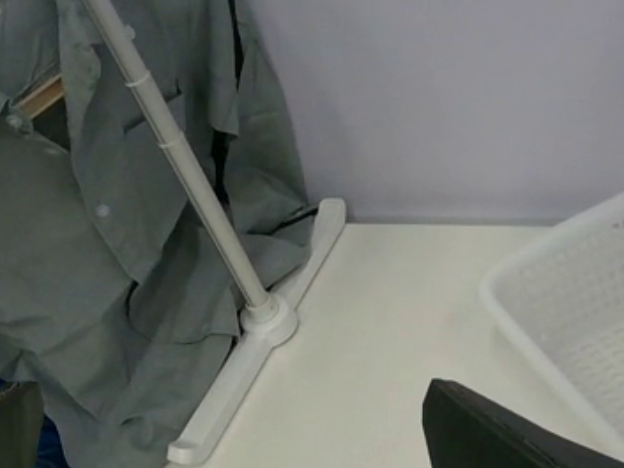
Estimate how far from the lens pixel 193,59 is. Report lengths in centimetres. 74.1 centimetres
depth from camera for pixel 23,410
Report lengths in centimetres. 13.2 centimetres
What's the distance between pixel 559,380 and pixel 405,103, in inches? 13.6 inches
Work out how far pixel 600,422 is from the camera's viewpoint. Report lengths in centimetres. 46.3 centimetres
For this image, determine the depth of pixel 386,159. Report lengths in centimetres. 79.1 centimetres
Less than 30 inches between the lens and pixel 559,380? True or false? true
